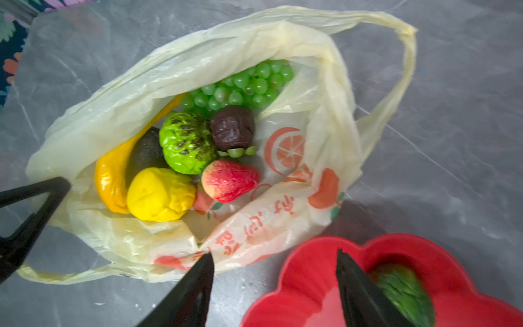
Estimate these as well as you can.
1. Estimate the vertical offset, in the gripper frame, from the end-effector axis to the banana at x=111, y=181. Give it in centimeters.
The up/down offset of the banana at x=111, y=181 from the tool axis, in the end effector's frame, is 3.1 centimeters down.
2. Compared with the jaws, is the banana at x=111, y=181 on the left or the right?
Left, no doubt.
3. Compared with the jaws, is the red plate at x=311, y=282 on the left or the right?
Right, no doubt.
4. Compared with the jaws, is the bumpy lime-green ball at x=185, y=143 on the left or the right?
Left, no doubt.
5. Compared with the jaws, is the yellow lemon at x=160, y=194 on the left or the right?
Left, no doubt.
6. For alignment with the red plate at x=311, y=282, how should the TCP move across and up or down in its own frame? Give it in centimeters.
The in-plane displacement from the gripper axis to the red plate at x=311, y=282 amounts to 4.3 centimeters right and 11.4 centimeters down.
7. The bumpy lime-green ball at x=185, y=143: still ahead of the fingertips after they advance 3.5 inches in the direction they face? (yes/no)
yes
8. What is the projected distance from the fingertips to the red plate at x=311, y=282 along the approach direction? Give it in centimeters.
Something like 5.8 centimeters.
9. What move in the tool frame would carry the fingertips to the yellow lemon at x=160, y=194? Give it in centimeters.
It's 12.5 centimeters left, 4.0 centimeters down and 10.8 centimeters forward in the gripper's frame.
